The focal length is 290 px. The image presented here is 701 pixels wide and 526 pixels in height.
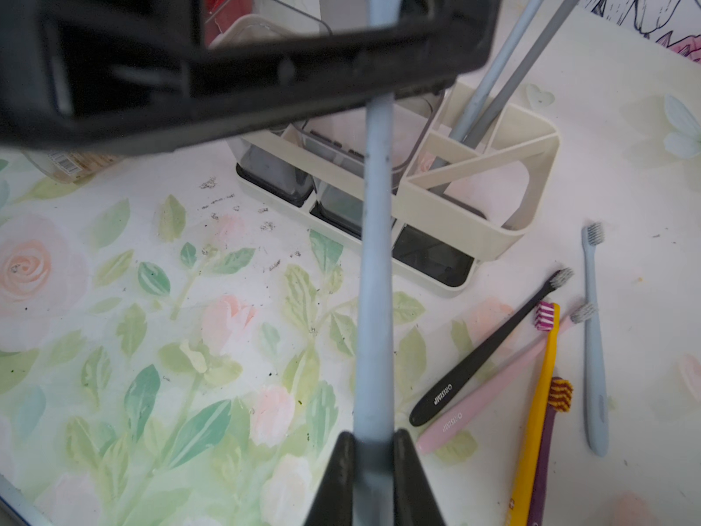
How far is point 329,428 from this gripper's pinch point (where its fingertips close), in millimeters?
141

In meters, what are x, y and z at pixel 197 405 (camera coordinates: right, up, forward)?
(-0.114, -0.100, 0.226)

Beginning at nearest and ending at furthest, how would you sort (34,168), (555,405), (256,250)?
(555,405), (256,250), (34,168)

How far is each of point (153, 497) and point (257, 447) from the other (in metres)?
0.07

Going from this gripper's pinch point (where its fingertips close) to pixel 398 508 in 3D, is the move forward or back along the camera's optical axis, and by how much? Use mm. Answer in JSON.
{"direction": "back", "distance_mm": 29}

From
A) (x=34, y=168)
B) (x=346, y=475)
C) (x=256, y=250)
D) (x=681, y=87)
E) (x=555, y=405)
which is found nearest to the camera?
(x=346, y=475)

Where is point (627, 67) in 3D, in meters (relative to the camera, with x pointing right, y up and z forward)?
(0.340, 0.222, 0.346)

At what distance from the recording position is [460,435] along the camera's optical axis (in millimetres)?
215

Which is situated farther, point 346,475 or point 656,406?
point 656,406

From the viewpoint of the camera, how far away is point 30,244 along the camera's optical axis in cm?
27.1

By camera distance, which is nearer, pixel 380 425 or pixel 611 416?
pixel 380 425

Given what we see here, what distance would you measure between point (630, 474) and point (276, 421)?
27.2cm

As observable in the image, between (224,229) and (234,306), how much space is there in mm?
67

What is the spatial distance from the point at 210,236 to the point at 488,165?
230 millimetres

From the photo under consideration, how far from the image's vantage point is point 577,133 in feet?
1.02

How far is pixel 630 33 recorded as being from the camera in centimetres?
36.5

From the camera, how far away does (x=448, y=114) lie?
18.7 cm

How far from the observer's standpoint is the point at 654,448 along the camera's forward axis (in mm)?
209

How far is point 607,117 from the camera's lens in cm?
32.0

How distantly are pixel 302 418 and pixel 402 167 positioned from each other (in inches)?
7.09

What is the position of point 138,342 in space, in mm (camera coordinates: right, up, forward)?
(-166, -59, 242)

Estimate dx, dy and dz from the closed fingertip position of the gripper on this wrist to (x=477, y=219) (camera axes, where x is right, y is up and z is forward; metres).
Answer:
(0.059, 0.075, 0.055)

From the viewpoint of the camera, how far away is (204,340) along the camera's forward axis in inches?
9.51

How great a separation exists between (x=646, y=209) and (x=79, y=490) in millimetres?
529

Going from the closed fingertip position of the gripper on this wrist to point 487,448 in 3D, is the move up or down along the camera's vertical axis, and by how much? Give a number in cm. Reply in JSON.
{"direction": "down", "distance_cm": 7.7}

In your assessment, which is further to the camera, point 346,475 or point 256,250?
point 256,250

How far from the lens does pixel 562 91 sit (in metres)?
0.33
